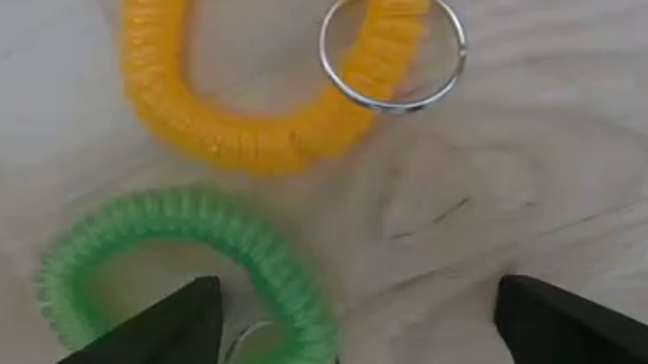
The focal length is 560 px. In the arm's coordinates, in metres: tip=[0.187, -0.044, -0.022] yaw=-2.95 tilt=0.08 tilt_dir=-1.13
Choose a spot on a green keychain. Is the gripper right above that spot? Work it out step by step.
Green keychain: pixel (289, 289)
Where the gripper would land: (360, 295)
Offset right in the image ~ -0.013 m
Offset up in the image ~ 0.007 m
Image right, in the arm's axes = (cos(yaw), sin(yaw)) = (cos(-2.95), sin(-2.95)) = (-0.982, -0.190)
Image up, in the arm's axes = (-sin(yaw), cos(yaw)) = (0.190, -0.982)
Move = offset right * image right + offset up * image up = -0.013 * (-0.982, -0.190) + 0.007 * (0.190, -0.982) = (0.014, -0.004) m
Target = tip + move = (0.187, -0.044) + (0.014, -0.004) = (0.201, -0.048) m
Length of the move = sqrt(0.014**2 + (-0.004)**2) = 0.015 m
Lined up (within 0.02 m)? 0.015 < 0.02, so yes
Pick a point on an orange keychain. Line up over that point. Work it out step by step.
Orange keychain: pixel (268, 30)
Where the gripper would land: (360, 295)
Offset right in the image ~ -0.016 m
Offset up in the image ~ 0.050 m
Image right, in the arm's axes = (cos(yaw), sin(yaw)) = (cos(-2.95), sin(-2.95)) = (-0.982, -0.190)
Image up, in the arm's axes = (-sin(yaw), cos(yaw)) = (0.190, -0.982)
Move = offset right * image right + offset up * image up = -0.016 * (-0.982, -0.190) + 0.050 * (0.190, -0.982) = (0.025, -0.046) m
Target = tip + move = (0.187, -0.044) + (0.025, -0.046) = (0.212, -0.090) m
Length of the move = sqrt(0.025**2 + (-0.046)**2) = 0.052 m
Lined up already (within 0.02 m)? 0.052 >= 0.02, so no
